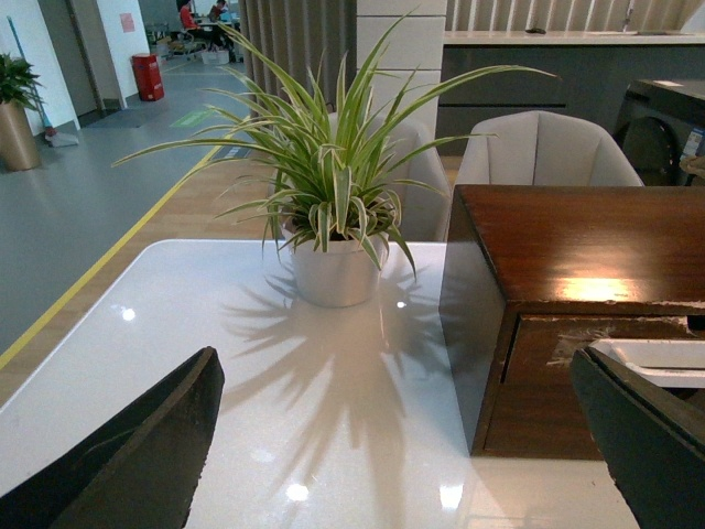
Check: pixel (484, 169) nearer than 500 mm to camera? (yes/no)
No.
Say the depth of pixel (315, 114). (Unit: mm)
Approx. 588 mm.
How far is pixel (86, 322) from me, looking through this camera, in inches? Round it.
Approx. 26 in.
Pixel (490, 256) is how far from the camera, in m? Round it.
Approx. 0.41 m.
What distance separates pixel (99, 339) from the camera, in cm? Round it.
Approx. 64 cm.
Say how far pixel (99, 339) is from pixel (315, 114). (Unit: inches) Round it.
Approx. 18 in.
